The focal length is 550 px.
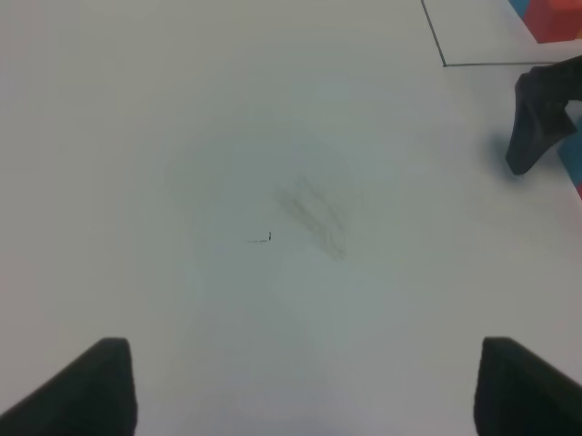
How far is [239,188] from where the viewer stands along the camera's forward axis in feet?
1.397

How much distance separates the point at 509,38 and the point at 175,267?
15.15 inches

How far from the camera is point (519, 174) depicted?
1.439 feet

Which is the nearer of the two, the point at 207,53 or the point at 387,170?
the point at 387,170

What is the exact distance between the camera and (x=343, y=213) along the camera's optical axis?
414 mm

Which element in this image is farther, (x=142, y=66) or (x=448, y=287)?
(x=142, y=66)

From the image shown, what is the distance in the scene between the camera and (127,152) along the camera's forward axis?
1.460 feet

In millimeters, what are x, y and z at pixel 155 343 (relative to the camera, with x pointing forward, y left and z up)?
(353, 86, -82)

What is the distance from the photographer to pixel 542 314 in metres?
0.372

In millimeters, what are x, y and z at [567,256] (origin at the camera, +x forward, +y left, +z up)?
(398, -198, -30)

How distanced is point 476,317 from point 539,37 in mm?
309

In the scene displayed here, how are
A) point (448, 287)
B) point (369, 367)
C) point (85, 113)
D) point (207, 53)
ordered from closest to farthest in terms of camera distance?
point (369, 367), point (448, 287), point (85, 113), point (207, 53)

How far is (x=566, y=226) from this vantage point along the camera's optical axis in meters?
0.413

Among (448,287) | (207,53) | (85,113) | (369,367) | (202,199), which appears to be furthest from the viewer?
(207,53)

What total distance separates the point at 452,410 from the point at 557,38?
0.380 metres

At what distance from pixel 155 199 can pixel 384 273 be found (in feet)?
0.586

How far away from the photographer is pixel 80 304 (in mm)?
368

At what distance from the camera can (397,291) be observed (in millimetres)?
379

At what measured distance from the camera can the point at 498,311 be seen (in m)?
0.372

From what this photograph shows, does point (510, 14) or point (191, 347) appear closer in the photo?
point (191, 347)

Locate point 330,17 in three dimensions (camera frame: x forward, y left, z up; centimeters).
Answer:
(54.7, -4.0, 19.4)

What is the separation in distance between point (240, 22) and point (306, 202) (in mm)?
224

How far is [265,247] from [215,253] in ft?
0.117
